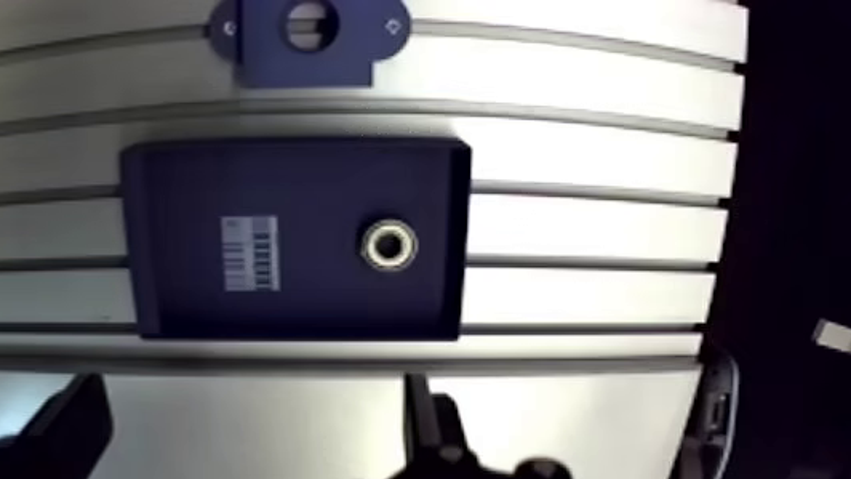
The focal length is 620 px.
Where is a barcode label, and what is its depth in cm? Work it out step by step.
Position in the image: (250, 231)
Opposite edges: (249, 217), (251, 291)
Span in pixels = √((251 - 249)² + (291 - 217)²) = 74 px
Actual span ≈ 4.9 cm
Distance from the camera = focal length · actual span / span in pixels = 620 · 4.9 / 74 = 41.1 cm
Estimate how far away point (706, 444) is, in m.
0.444
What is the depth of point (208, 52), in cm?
34.1
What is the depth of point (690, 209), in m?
0.385
